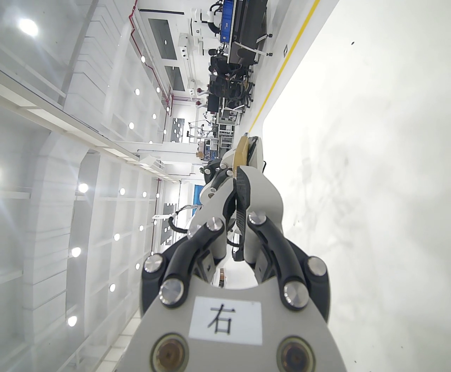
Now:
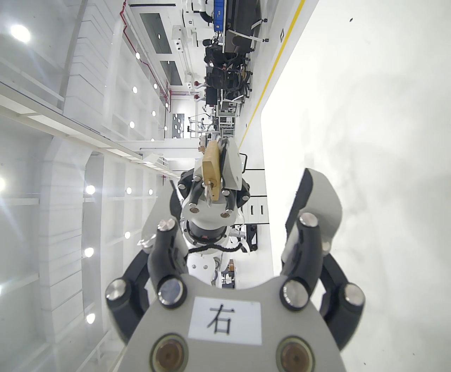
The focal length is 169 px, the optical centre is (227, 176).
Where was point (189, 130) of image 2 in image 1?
[188, 135]
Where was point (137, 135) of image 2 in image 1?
[136, 137]
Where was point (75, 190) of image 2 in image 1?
[67, 187]
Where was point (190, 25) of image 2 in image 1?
[197, 34]
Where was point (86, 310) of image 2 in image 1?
[68, 312]
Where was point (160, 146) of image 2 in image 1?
[158, 148]
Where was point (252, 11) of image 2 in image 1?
[258, 25]
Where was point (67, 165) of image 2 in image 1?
[62, 160]
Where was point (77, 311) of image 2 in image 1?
[59, 312]
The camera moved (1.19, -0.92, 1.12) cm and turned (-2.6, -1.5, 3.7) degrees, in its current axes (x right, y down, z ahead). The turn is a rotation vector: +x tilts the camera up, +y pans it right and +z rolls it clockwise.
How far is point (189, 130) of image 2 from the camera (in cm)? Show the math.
In image 1: (188, 135)
Lens distortion: small
Corrected for the turn = (188, 135) rotated by (2.6, 1.5, -3.7) degrees = (189, 130)
Disparity in x = 189 − 189 = 0 px, too small to triangulate
Estimated depth ≈ 643.0 cm
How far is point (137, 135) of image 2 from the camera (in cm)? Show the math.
In image 1: (136, 137)
Lens distortion: small
Corrected for the turn = (136, 137) rotated by (2.6, 1.5, -3.7) degrees = (138, 135)
Disparity in x = 138 − 137 = 1 px, too small to triangulate
Estimated depth ≈ 567.6 cm
